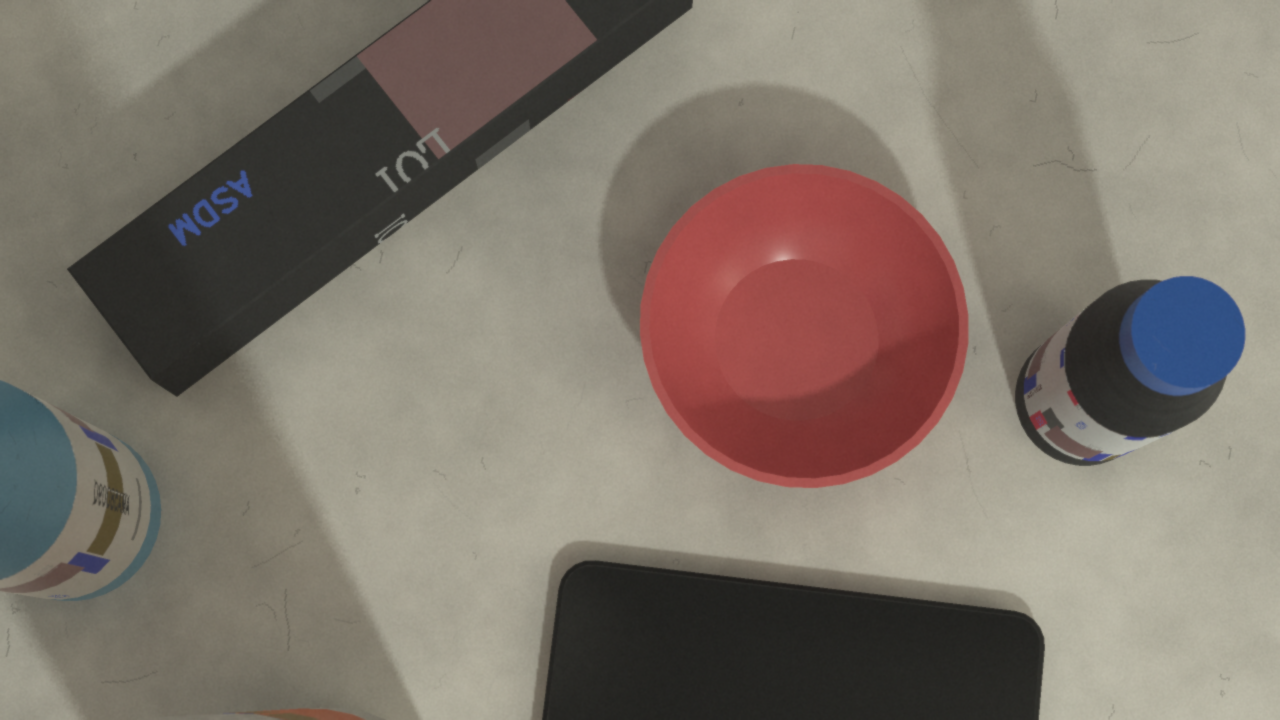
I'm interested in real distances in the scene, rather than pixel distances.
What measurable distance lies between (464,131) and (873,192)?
12.9 centimetres

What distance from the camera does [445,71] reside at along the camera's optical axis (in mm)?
625

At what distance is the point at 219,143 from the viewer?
660 millimetres

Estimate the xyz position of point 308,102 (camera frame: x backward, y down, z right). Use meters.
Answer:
(-0.623, -0.080, -0.103)

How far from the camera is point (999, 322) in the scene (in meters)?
0.652

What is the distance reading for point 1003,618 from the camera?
0.628 metres

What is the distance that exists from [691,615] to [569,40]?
0.602 feet

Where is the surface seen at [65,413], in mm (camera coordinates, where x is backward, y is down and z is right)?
(-569, 15, -162)

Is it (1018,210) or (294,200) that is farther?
(1018,210)

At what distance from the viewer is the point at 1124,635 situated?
0.636 metres

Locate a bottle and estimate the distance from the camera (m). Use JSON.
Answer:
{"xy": [1130, 369], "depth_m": 0.537}

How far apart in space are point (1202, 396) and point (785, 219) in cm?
15.3

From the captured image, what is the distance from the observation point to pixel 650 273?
62.2cm

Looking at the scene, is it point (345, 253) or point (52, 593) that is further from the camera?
point (345, 253)

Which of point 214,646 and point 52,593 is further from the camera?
point 214,646

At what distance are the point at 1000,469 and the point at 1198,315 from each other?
13.0 centimetres

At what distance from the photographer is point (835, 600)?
629 mm

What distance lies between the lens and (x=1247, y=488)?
25.36 inches
